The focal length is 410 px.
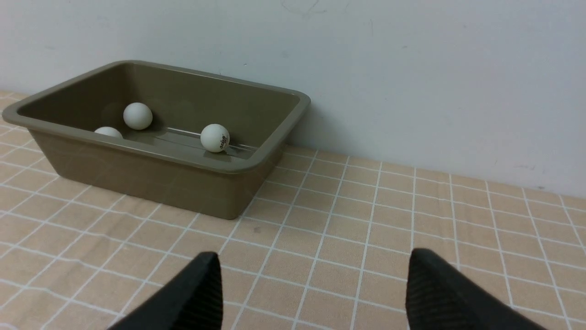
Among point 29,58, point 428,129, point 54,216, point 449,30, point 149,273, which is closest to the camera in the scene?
point 149,273

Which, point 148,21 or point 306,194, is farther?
point 148,21

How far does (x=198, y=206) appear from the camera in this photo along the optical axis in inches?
18.28

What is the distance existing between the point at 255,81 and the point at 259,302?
335mm

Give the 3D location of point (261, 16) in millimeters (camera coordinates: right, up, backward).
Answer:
(-53, 205, -549)

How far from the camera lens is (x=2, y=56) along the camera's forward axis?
0.69 metres

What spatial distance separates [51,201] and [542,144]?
60.3cm

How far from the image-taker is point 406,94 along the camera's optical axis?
55.3 cm

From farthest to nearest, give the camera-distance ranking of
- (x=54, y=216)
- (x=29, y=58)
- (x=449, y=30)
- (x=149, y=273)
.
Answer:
(x=29, y=58)
(x=449, y=30)
(x=54, y=216)
(x=149, y=273)

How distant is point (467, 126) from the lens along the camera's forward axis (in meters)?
0.56

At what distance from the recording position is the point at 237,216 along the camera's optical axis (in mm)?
474

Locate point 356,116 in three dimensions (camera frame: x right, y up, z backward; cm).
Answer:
(7.7, 8.0, -58.7)

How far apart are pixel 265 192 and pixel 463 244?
23.9 cm

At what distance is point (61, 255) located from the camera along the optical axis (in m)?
0.40

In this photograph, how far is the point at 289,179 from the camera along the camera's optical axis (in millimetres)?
549

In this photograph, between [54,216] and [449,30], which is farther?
[449,30]

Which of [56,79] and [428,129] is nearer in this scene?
[428,129]

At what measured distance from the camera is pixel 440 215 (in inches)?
20.00

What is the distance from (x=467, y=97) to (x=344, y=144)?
0.580ft

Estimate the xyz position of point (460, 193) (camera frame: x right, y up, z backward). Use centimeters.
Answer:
(21.0, -2.8, -55.2)

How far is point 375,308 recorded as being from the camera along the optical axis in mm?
380

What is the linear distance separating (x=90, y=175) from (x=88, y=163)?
0.02 meters

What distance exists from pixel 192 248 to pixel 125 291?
7.5cm
